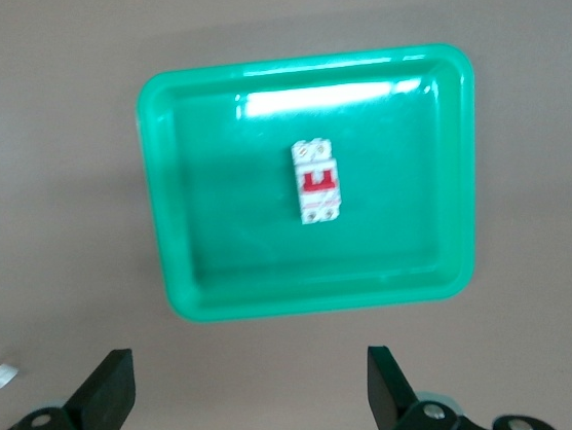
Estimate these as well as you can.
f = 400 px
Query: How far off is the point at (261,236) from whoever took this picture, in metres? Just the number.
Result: 0.444
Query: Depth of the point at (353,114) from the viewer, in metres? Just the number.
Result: 0.417
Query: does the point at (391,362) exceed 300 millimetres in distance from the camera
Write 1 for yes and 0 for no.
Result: 0
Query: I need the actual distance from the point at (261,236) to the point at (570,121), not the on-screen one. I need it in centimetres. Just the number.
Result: 35.1
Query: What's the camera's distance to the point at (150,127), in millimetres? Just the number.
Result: 396
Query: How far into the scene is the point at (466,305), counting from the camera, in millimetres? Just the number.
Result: 467
